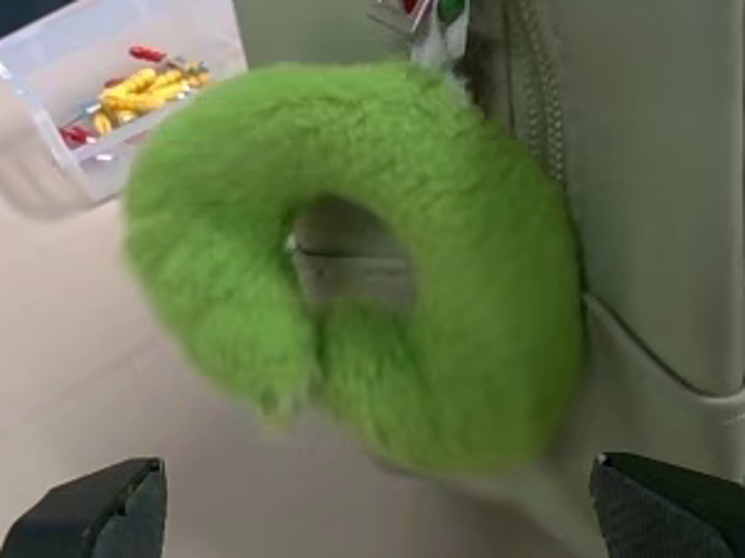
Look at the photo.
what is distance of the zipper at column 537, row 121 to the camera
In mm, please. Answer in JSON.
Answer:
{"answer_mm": 120}
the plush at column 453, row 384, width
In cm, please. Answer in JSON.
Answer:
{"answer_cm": 6.5}
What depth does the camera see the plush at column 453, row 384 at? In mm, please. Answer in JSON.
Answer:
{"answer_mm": 129}
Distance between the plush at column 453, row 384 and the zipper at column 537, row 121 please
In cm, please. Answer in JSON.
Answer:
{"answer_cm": 3.5}
